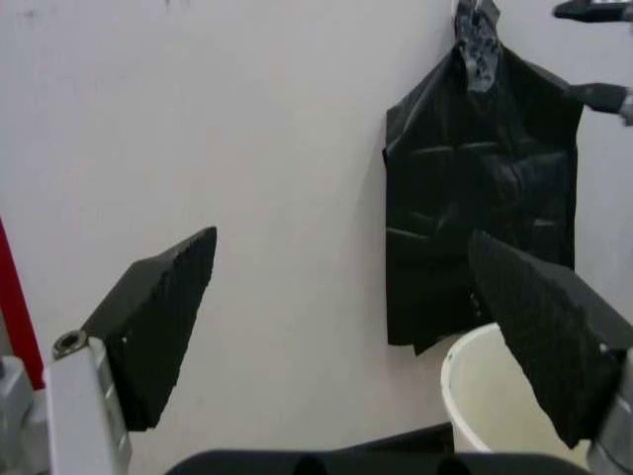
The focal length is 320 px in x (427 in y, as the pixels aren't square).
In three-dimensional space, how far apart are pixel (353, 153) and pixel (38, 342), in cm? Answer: 57.6
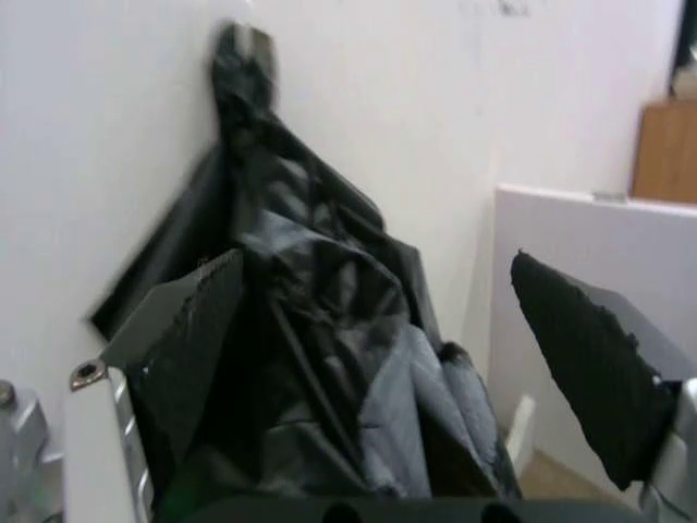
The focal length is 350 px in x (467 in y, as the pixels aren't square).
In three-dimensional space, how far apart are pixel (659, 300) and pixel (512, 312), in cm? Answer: 23.1
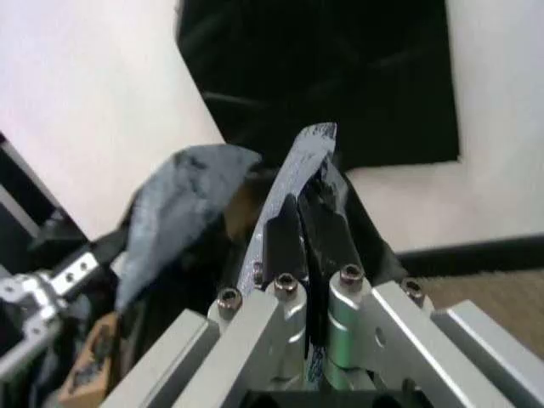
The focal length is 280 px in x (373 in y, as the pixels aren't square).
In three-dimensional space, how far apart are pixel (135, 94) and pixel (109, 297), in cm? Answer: 60.9
